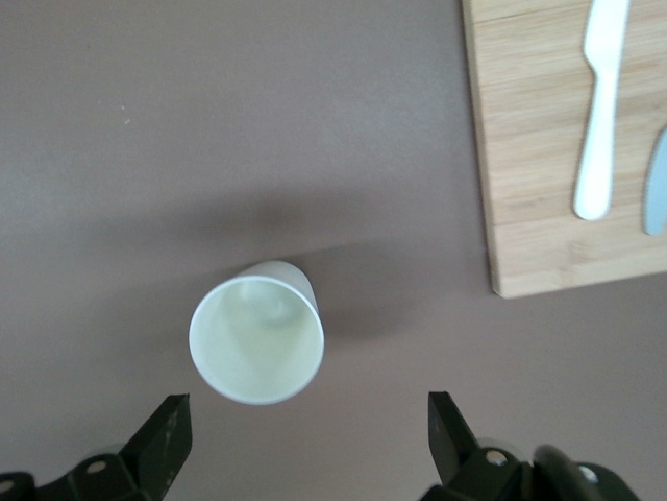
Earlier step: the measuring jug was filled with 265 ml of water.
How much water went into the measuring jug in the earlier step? The measuring jug was filled with 265 ml of water.
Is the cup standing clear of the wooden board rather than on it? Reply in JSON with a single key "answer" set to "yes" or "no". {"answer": "yes"}
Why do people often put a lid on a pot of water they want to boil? A lid traps heat, so the water boils sooner.
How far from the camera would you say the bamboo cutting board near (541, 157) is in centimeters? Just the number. 27.1
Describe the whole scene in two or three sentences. A pale cup stands on a plain greyish-brown surface, casting soft shadows. A light wooden board reaches in from the upper right with a white plastic-looking knife and part of a pale blue utensil on it. Two dark gripper fingers come in from the bottom of the view.
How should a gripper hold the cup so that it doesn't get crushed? Gently, by its sides
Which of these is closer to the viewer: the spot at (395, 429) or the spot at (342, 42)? spot at (342, 42)
